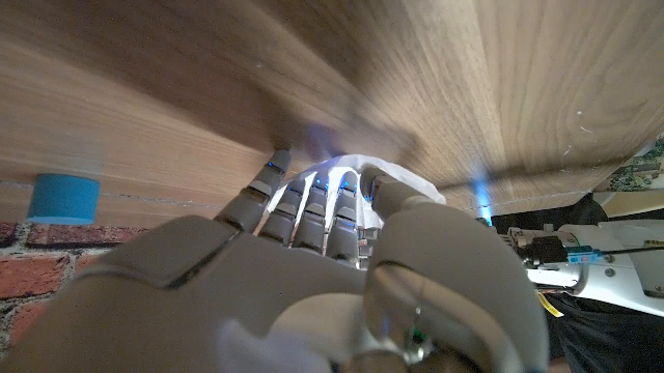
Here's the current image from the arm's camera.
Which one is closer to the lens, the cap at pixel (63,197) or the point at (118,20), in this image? Going with the point at (118,20).
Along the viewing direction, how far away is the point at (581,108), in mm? Depth: 155 millimeters.
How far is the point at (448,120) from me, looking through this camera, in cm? Its depth is about 16.0 centimeters.
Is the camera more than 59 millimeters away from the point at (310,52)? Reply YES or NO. YES
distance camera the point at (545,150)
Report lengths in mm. 224 millimeters from the camera.
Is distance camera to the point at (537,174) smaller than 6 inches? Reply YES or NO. NO
